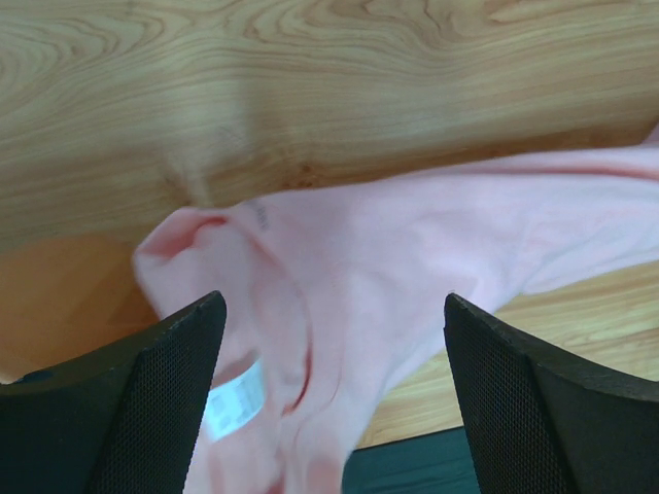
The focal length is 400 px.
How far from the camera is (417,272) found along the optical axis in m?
0.29

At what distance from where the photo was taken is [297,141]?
0.912 ft

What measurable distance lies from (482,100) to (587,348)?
261 mm

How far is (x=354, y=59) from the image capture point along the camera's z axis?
26.3cm

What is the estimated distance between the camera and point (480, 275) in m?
0.30

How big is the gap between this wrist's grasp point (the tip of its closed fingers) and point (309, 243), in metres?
0.13

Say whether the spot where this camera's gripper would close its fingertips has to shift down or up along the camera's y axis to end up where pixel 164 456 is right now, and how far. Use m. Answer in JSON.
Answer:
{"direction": "down", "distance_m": 0.030}

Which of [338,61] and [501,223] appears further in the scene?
[501,223]

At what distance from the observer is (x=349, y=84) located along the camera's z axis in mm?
268

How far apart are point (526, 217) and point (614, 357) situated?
0.21m

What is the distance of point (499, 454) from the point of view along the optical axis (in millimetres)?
98

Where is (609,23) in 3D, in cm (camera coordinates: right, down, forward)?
(18.7, -15.6, 27.3)

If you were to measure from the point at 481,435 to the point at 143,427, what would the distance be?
86 mm

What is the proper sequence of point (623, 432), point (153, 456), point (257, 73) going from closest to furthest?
point (623, 432), point (153, 456), point (257, 73)

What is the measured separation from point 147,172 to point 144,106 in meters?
0.04

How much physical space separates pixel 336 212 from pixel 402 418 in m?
0.23

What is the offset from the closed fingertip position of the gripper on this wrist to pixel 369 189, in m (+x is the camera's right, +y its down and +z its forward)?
(0.024, -0.062, 0.128)

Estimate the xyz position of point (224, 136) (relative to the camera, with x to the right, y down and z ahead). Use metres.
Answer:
(-0.076, -0.077, 0.271)

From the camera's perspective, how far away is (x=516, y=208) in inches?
11.28

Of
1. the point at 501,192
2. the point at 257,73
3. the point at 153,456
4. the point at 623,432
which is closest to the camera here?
the point at 623,432

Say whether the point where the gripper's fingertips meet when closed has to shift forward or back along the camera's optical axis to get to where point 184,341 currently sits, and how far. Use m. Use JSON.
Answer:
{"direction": "back", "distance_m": 0.039}

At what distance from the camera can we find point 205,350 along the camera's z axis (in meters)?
0.13

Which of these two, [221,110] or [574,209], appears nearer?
[221,110]

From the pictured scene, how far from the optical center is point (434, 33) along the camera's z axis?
263mm

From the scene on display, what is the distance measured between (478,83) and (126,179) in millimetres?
252

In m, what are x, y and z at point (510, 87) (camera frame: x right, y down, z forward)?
(0.123, -0.114, 0.281)
